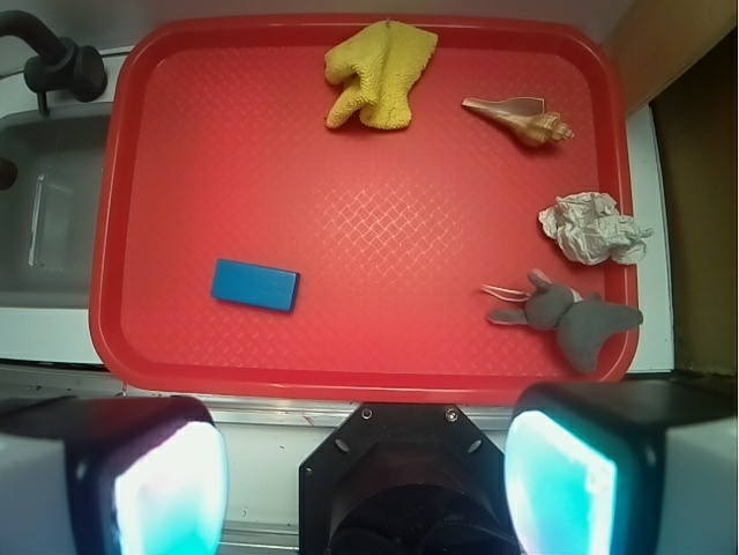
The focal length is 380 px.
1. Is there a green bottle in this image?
no
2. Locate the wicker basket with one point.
wicker basket not found
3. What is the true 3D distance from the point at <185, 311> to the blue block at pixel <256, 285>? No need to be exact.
7 cm
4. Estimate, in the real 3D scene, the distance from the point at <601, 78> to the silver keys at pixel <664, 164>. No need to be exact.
not in this picture
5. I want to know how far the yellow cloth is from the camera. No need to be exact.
30 cm
